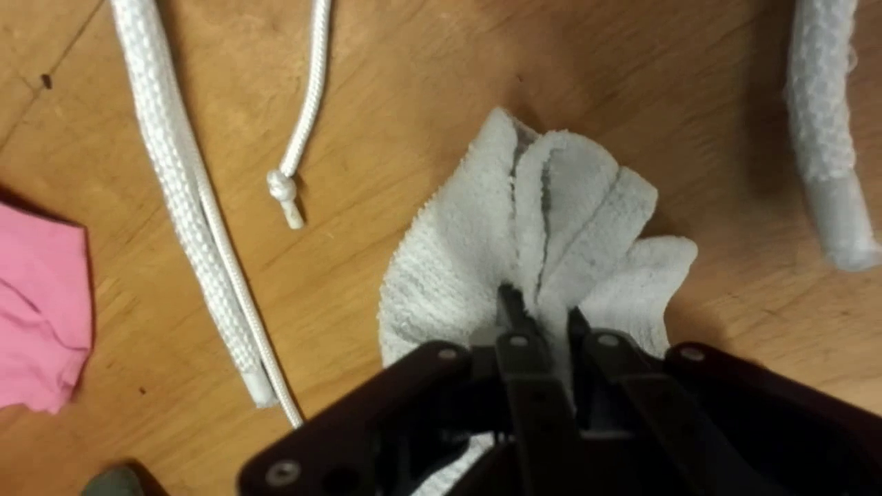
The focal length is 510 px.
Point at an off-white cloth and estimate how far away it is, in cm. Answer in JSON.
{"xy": [531, 222], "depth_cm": 15.2}
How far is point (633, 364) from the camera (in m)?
0.117
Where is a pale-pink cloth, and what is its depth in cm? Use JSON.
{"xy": [44, 266], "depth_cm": 27.6}
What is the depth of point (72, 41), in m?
0.213
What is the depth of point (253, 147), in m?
0.215
